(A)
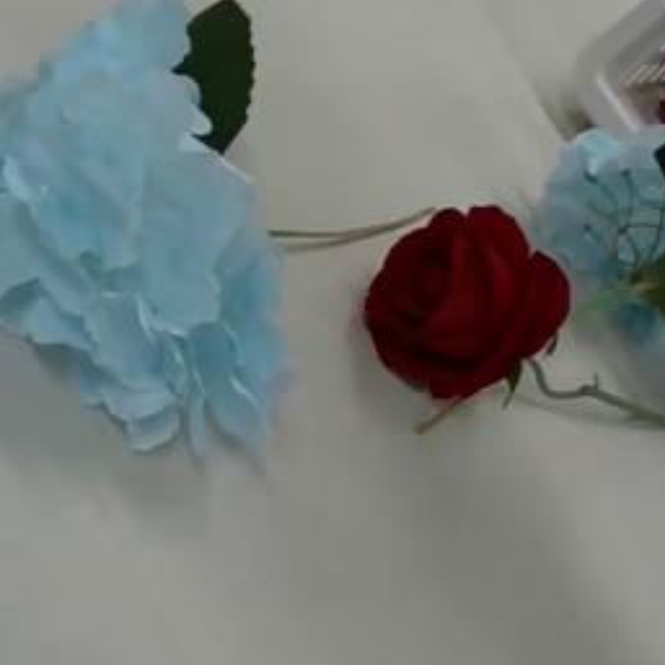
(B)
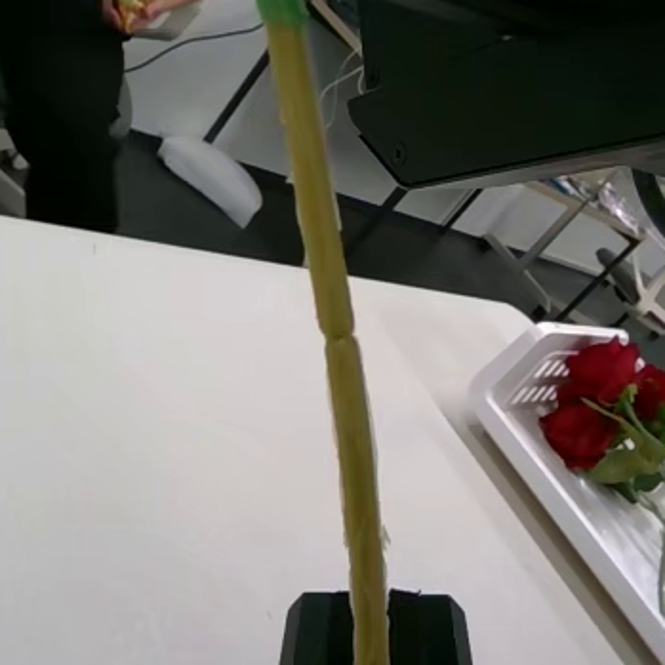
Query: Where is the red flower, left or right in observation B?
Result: Right.
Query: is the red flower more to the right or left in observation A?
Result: Right.
